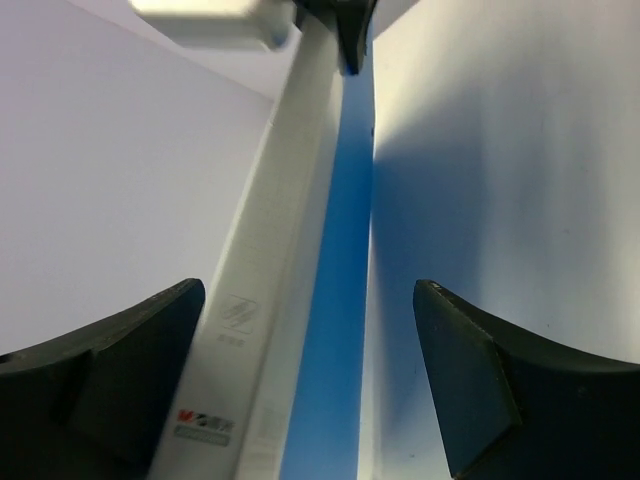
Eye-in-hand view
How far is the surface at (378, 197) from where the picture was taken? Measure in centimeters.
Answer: About 40.3 cm from the camera.
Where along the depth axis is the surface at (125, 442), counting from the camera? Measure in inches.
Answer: About 3.6 in from the camera.
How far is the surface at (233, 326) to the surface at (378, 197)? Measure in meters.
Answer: Around 0.323 m.
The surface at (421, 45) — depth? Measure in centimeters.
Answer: It's roughly 41.0 cm from the lens.
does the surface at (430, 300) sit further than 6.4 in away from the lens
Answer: no
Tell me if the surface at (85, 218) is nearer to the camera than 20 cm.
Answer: no
